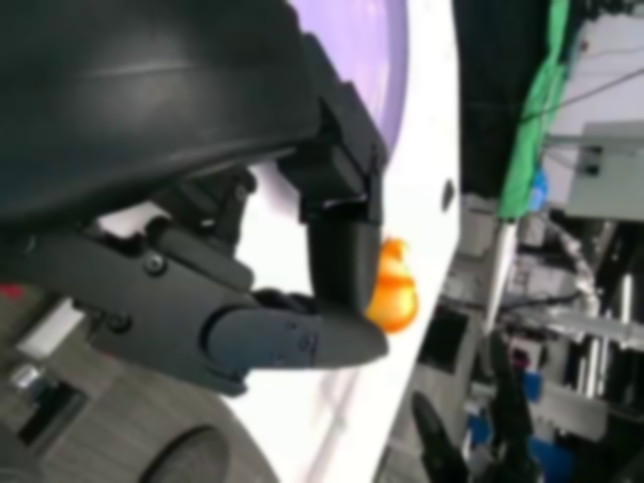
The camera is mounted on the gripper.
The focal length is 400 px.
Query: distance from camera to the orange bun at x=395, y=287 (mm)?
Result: 371 millimetres
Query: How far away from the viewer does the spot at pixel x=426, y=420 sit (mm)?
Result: 303 millimetres
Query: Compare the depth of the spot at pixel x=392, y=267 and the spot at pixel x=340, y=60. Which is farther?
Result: The spot at pixel x=392, y=267
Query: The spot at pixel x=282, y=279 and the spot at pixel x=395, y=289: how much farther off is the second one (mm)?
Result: 97 millimetres
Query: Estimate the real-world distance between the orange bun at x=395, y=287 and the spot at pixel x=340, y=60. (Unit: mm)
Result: 202 millimetres
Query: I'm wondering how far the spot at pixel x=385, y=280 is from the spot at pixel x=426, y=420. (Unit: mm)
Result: 125 millimetres
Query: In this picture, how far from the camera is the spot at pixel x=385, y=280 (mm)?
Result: 371 millimetres
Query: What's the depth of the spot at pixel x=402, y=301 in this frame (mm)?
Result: 373 millimetres
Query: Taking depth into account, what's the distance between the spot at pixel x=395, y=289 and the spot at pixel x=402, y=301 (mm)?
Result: 14 millimetres
